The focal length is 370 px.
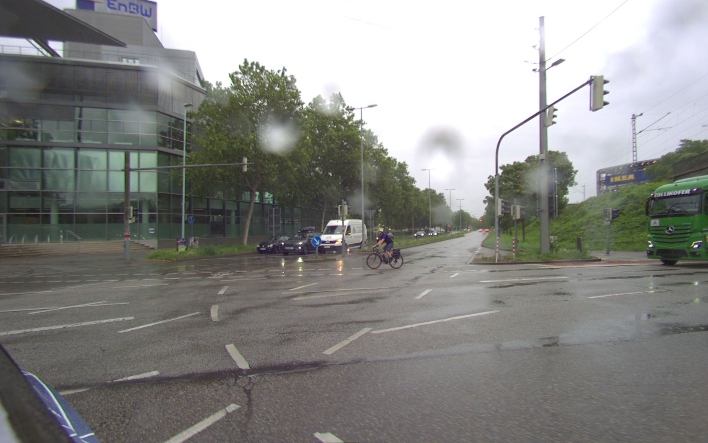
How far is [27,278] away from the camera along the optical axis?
15.5 metres

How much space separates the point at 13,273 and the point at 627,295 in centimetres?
2344

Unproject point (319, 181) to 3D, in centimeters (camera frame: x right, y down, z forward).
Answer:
(-336, -431, 4240)

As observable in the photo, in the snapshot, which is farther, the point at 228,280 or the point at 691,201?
the point at 691,201

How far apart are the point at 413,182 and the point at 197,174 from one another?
165ft

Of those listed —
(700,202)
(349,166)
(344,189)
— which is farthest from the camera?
(344,189)

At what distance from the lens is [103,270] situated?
17.8m

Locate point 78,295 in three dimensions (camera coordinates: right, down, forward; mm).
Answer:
(-7016, 1894, 9572)

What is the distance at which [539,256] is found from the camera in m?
19.2

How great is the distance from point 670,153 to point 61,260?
10405 cm

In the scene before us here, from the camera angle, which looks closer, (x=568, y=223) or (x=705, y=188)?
(x=705, y=188)

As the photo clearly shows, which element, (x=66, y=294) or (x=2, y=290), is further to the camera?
(x=2, y=290)

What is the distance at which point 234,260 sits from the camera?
2885 cm

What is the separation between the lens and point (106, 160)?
34056 mm

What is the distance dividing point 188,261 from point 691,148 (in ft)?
290

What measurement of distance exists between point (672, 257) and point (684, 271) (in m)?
2.71

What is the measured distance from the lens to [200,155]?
32464mm

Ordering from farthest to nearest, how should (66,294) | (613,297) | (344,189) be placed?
(344,189), (66,294), (613,297)

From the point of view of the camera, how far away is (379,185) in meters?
58.7

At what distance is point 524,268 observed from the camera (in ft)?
50.9

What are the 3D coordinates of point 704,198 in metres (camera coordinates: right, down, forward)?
(16.14, -0.98, 16.67)

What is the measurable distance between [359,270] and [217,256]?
14.6 m

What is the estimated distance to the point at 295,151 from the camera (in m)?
29.2
